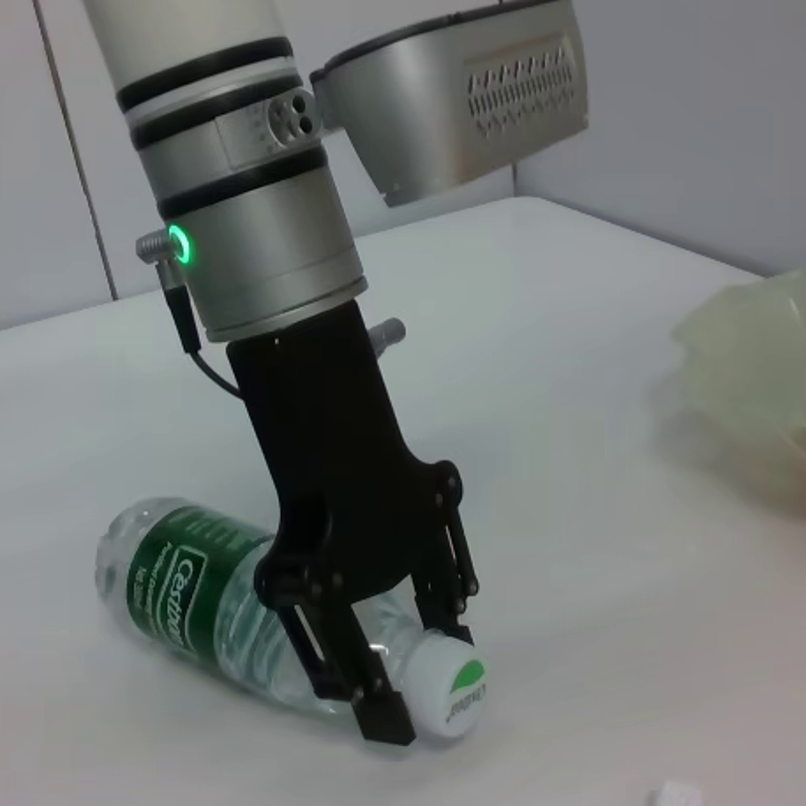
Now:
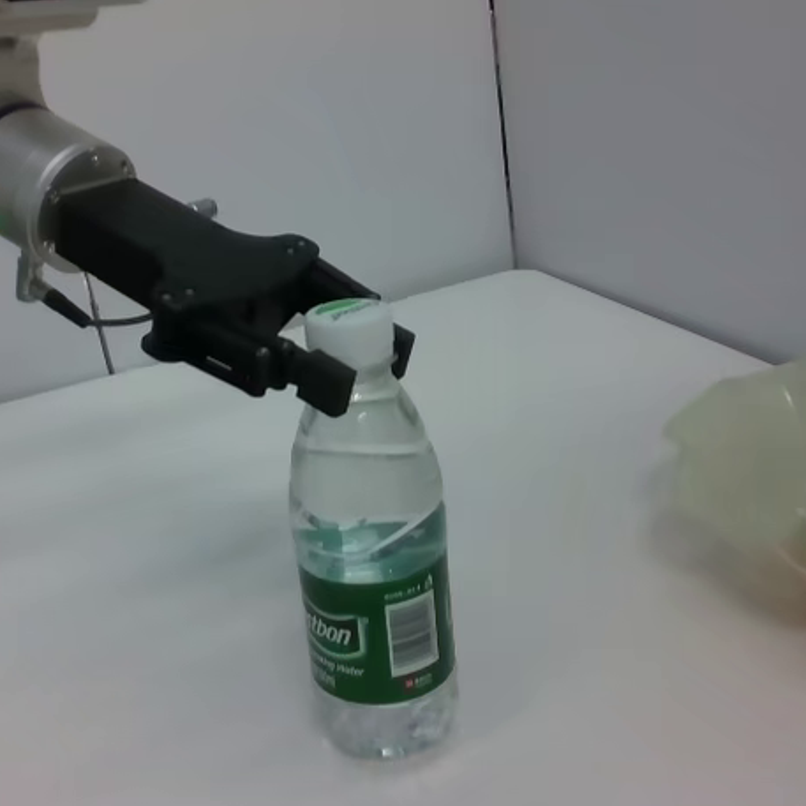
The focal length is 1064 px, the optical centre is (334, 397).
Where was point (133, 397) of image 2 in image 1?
[138, 321]
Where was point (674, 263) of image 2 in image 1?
[677, 183]
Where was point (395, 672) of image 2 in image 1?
hidden
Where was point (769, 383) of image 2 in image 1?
[774, 289]
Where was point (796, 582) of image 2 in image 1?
[800, 473]
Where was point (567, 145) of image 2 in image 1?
hidden
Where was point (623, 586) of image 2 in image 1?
[630, 484]
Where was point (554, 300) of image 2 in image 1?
[556, 224]
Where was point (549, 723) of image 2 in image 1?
[561, 607]
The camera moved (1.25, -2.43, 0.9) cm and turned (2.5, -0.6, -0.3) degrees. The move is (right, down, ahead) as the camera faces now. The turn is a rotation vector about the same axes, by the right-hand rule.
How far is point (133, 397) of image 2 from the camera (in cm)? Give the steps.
In image 1: (138, 321)
Lens distortion: small
Without the rotation = (138, 321) rotated by (-2.5, 0.6, 0.3) degrees = (150, 367)
Parallax in y = 367 - 397 = -30 px
Pixels from centre = 367 - 397 = -30 px
Depth = (focal length × move down - pixels from centre × move ahead) / parallax = (1064 × (-2.43) - (-30) × 0.9) / (-30) = (-2585.52 - (-27)) / (-30) = -2558.52 / (-30) = 85.3 cm
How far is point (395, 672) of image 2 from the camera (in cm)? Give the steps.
In image 1: hidden, so can't triangulate
Depth ≈ 40.6 cm
